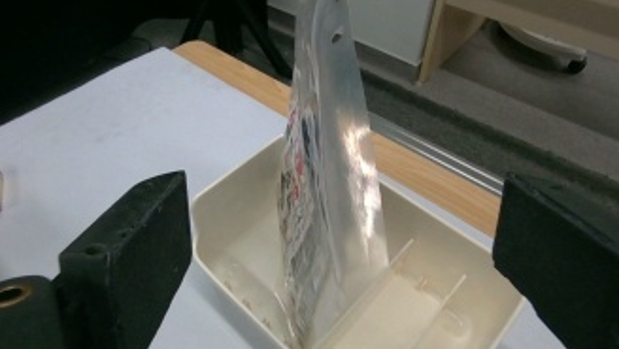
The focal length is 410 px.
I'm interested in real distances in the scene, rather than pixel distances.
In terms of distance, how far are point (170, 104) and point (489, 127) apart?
115.8cm

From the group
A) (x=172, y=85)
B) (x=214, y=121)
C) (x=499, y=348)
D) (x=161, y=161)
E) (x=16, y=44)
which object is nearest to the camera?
(x=499, y=348)

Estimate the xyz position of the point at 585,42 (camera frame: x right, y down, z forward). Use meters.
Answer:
(0.775, -0.370, 1.138)

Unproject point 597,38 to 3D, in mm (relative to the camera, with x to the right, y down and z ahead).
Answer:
(790, -373, 1114)

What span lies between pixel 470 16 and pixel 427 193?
138.7cm

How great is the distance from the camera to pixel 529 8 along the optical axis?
1174 millimetres

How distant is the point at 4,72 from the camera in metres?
1.319

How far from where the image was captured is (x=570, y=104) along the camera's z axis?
4.775ft

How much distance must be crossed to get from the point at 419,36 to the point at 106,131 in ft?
3.959

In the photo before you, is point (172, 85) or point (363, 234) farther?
point (172, 85)

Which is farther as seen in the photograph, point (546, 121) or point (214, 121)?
point (546, 121)

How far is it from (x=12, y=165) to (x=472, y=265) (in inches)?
19.93

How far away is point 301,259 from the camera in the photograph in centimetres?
24.6

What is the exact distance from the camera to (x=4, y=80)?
4.365 feet

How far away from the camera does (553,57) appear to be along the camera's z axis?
5.418 ft

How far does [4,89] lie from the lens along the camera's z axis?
134.7cm

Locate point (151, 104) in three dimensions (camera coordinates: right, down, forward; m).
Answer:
(-0.211, -0.094, 0.547)

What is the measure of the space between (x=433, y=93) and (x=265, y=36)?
0.654 meters

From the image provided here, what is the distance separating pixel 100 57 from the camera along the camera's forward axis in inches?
64.52

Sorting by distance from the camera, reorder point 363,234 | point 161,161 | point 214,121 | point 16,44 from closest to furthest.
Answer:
point 363,234 < point 161,161 < point 214,121 < point 16,44

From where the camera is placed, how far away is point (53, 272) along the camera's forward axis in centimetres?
38.4

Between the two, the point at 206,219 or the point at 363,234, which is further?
the point at 206,219

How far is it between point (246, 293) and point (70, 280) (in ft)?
1.045
